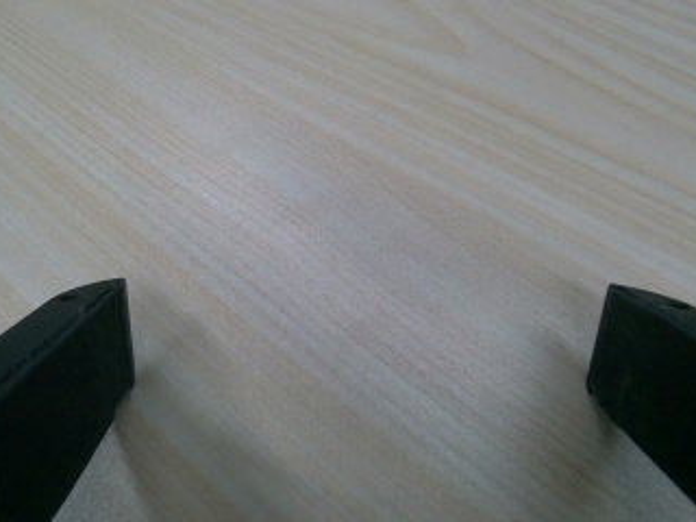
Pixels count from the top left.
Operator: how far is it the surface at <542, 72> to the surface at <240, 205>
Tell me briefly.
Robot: roughly 9.7 cm
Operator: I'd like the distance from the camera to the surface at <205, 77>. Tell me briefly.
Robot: Roughly 13.4 cm.
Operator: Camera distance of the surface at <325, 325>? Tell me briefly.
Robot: Depth: 10.3 cm.
